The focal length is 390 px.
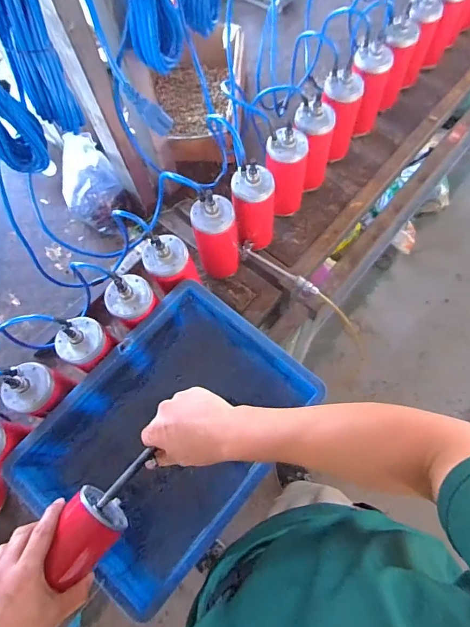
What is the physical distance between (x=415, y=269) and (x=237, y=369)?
132.5cm

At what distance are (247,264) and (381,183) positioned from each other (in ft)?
1.194

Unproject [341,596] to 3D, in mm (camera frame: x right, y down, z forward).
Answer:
(77, 204, 271)

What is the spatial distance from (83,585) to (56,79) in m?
0.608

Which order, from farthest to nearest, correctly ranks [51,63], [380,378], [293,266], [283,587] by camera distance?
[380,378], [293,266], [51,63], [283,587]

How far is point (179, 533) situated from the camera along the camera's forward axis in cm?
58.7

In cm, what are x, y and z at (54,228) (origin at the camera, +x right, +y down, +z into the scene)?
(-39.9, -18.6, 88.2)

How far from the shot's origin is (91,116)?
65.3 cm

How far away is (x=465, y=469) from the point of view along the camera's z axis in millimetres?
320

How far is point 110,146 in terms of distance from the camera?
710 millimetres

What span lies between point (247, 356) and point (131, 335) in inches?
7.58

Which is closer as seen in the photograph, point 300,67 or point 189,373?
point 189,373

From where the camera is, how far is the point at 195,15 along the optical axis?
22.62 inches

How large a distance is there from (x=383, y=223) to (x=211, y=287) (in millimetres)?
397

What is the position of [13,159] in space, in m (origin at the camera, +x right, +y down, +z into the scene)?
(-0.268, -0.186, 0.489)

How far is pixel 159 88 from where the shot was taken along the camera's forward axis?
1.002 metres

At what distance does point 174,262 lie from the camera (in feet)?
2.110

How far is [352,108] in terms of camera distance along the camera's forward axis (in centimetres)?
80.8

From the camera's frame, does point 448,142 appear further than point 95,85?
Yes

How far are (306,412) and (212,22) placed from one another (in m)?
0.578

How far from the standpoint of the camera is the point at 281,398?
2.108 feet

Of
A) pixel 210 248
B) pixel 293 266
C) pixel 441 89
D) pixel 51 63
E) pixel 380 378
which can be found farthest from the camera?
pixel 380 378
